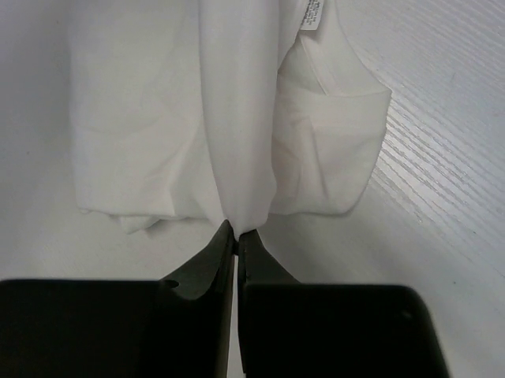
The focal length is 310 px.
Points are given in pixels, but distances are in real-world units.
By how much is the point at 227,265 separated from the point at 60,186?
0.274 metres

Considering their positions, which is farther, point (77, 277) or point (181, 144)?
point (77, 277)

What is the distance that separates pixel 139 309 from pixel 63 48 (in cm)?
34.2

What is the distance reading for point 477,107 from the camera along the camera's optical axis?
180 mm

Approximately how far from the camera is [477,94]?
18.0 cm

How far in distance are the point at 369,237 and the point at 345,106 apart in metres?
0.088

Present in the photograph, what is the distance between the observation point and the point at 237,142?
0.146 metres

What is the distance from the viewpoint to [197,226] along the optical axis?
0.806 ft

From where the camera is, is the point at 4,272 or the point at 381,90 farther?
the point at 4,272

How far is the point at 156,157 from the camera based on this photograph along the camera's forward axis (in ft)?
0.725

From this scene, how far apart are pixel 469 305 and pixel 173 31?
0.276 meters

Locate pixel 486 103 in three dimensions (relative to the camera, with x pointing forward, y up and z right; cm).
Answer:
(17.9, 5.3, 13.7)

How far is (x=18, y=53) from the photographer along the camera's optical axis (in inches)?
12.29

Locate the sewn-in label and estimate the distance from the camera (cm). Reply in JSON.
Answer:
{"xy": [313, 14], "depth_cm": 20.8}

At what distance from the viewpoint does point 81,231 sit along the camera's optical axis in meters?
0.290

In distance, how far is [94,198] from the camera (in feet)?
0.757

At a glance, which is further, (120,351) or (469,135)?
(469,135)

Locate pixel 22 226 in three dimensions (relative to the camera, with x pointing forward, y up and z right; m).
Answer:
(0.318, -0.035, -0.240)
